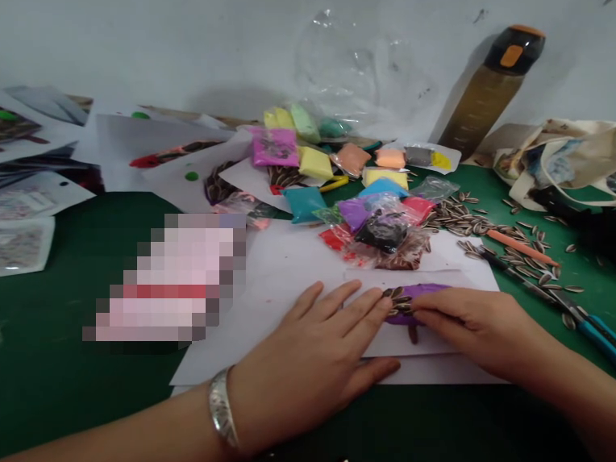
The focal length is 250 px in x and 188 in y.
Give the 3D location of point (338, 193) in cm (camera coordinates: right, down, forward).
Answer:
(4.5, -7.2, 36.7)

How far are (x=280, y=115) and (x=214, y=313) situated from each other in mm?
354

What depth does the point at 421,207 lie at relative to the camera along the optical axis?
30.2cm

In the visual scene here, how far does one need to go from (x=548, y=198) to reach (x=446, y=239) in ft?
0.724

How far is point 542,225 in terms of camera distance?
0.302 meters

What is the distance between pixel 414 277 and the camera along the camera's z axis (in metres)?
0.263

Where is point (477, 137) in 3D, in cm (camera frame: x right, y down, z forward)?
(29.5, -22.2, 37.4)

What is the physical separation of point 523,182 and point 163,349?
51.6 centimetres

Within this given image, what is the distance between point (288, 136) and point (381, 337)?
340 mm

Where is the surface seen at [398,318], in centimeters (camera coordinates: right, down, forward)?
(8.9, 11.5, 23.4)

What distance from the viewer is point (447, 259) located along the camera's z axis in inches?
10.88

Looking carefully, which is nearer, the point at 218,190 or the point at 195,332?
the point at 195,332

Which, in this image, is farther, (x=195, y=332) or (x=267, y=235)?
(x=267, y=235)

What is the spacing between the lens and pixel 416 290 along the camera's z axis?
0.253 metres

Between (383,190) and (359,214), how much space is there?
6.4cm

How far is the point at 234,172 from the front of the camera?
34.4 centimetres

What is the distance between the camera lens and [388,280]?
26.5 centimetres

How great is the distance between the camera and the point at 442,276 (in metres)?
0.258

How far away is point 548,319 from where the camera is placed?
21.9 cm

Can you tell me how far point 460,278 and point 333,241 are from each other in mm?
159
